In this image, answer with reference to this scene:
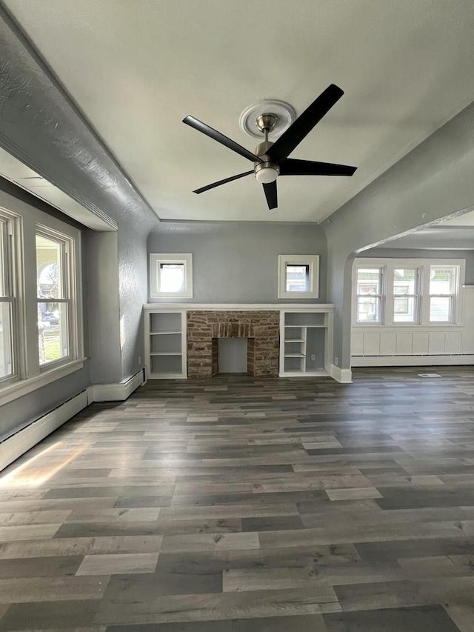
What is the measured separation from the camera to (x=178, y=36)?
1500mm

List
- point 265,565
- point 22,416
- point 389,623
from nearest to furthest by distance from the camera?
point 389,623, point 265,565, point 22,416

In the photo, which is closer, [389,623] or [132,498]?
[389,623]

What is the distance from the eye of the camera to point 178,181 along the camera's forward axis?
3.36 m

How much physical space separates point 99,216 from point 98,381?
2251mm

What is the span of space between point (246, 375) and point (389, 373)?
2.89 metres

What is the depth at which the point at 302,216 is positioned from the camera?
4840 mm

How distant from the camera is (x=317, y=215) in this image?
4750 mm

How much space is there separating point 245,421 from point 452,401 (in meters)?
3.08

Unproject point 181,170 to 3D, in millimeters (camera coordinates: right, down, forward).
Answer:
(-622, -1614, 3064)

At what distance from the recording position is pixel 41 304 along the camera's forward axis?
3.12 meters

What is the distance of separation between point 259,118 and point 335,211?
2.76 metres

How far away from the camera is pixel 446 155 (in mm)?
2385

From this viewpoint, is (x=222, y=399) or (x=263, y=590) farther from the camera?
(x=222, y=399)

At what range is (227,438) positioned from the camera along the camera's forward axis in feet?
9.43

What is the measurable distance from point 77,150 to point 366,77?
2341mm

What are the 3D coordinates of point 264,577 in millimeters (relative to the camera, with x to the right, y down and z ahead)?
(139, 1346, 1419)

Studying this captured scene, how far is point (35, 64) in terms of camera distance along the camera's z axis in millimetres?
1634

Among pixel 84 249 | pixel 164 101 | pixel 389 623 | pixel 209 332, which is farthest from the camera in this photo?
pixel 209 332

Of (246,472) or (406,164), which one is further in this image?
(406,164)

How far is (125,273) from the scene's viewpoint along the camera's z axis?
4.18 meters

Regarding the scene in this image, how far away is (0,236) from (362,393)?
194 inches

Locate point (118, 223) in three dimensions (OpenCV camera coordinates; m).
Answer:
(-1.65, -1.30, 3.86)
